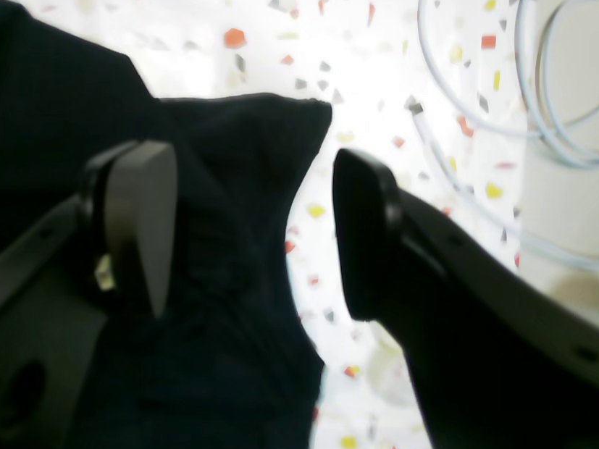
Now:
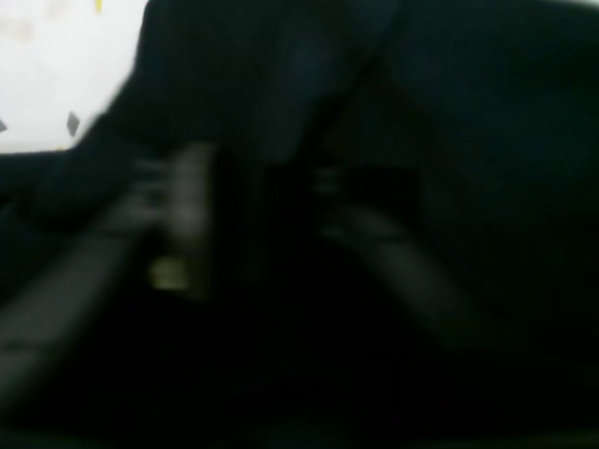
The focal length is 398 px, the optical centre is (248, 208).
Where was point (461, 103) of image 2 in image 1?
[45, 86]
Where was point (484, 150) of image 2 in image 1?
[56, 110]
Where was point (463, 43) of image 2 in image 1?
[46, 59]
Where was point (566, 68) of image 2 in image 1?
[95, 78]
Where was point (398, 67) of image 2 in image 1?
[13, 65]
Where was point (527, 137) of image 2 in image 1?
[77, 106]
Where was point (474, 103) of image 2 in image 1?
[51, 87]
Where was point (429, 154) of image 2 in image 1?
[29, 109]
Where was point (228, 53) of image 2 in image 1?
out of view
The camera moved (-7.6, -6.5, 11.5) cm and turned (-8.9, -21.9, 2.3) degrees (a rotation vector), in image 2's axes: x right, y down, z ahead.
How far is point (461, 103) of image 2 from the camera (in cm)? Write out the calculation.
In image 1: (45, 86)
Lens distortion: small
Corrected for the turn = (45, 86) rotated by (8.9, 21.9, -2.3) degrees = (201, 37)
Disparity in x = 201 − 461 = -260 px
Pixels from centre = 201 − 248 = -47 px
Depth = (focal length × move right − pixels from centre × move ahead) ÷ disparity = (398 × (-7.6) − (-47) × 11.5) ÷ (-260) = (-3024.8 − (-540.5)) ÷ (-260) = -2484.3 ÷ (-260) = 9.6 cm
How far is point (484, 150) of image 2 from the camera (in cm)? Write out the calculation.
In image 1: (56, 110)
Lens distortion: small
Corrected for the turn = (56, 110) rotated by (8.9, 21.9, -2.3) degrees = (212, 59)
Disparity in x = 212 − 484 = -272 px
Pixels from centre = 212 − 248 = -36 px
Depth = (focal length × move right − pixels from centre × move ahead) ÷ disparity = (398 × (-7.6) − (-36) × 11.5) ÷ (-272) = (-3024.8 − (-414)) ÷ (-272) = -2610.8 ÷ (-272) = 9.6 cm
